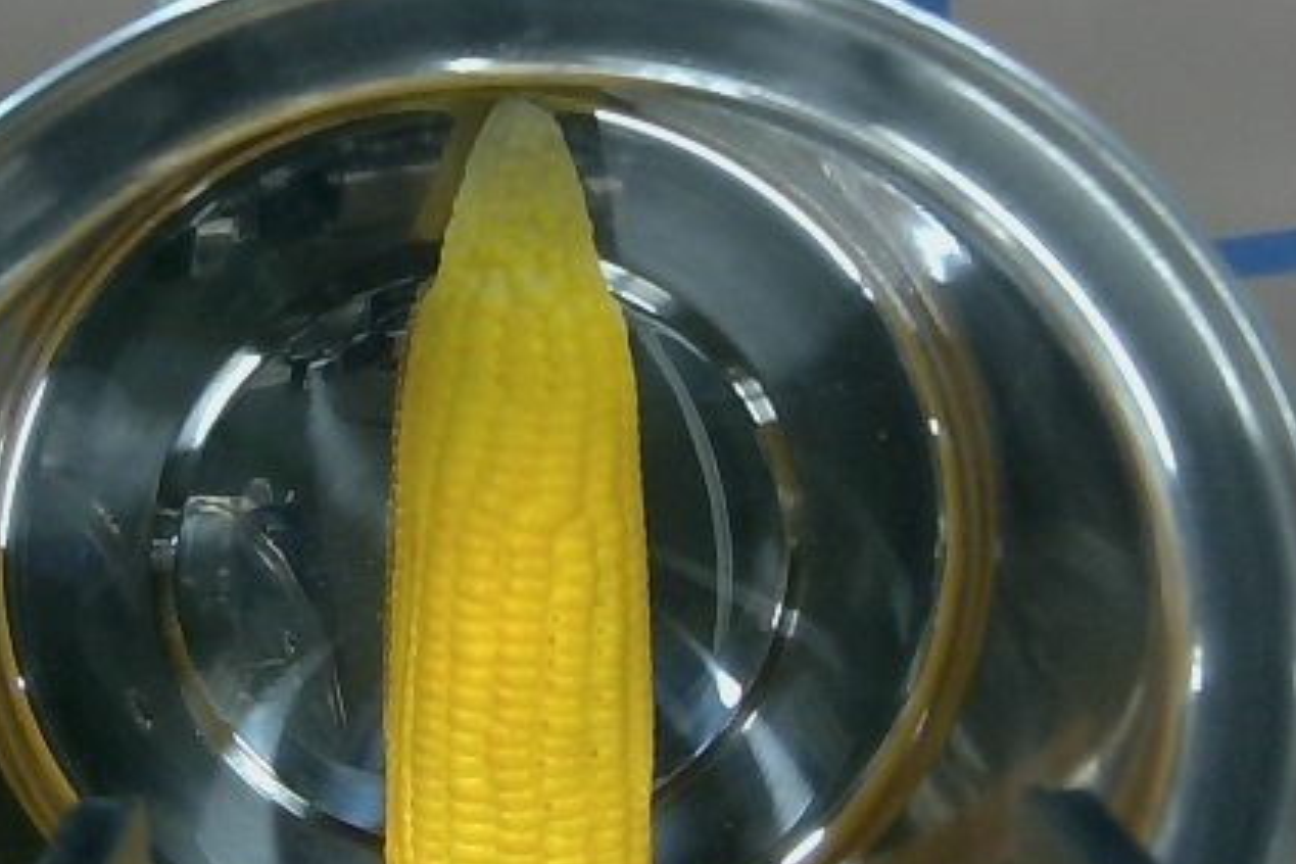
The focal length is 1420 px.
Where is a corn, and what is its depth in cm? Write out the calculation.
Position in the image: (522, 693)
Edges: (393, 574), (644, 574)
Size in pixels = 644 − 393 = 251 px
Real size ≈ 4.3 cm
Distance = focal length × real size / size in pixels = 1420 × 4.3 / 251 = 24.3 cm
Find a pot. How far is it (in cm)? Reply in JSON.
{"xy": [38, 534], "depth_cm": 25.7}
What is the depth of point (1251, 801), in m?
0.210
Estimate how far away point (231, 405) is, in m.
0.272
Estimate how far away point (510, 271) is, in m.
0.228
